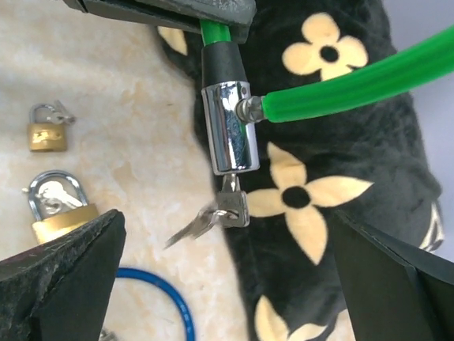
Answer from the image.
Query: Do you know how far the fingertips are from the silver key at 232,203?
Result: 0.6 cm.
